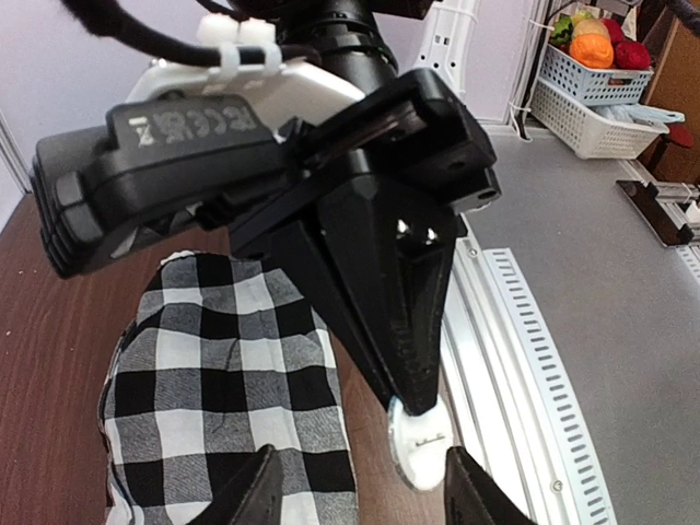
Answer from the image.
Which is nearer in depth, the surface at (x=252, y=430) or the surface at (x=666, y=366)? Return JSON. -> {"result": "surface at (x=252, y=430)"}
How distant is the surface at (x=252, y=430) from the surface at (x=594, y=389)? In millimeters, please. Return JSON. -> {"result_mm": 332}
From this vantage point, how far off is the surface at (x=92, y=429)? In millimeters, please. Return JSON. -> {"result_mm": 276}
which one is more distant the surface at (x=594, y=389) or the surface at (x=155, y=365)
Return JSON. -> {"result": "surface at (x=594, y=389)"}
Tell me the distance from the viewpoint to the surface at (x=448, y=164). In millimeters, please. Return JSON. -> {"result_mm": 118}
Could you tell me how far apart the surface at (x=92, y=429) and the surface at (x=155, y=365) really are? In millimeters, please. Return JSON. -> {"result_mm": 118}
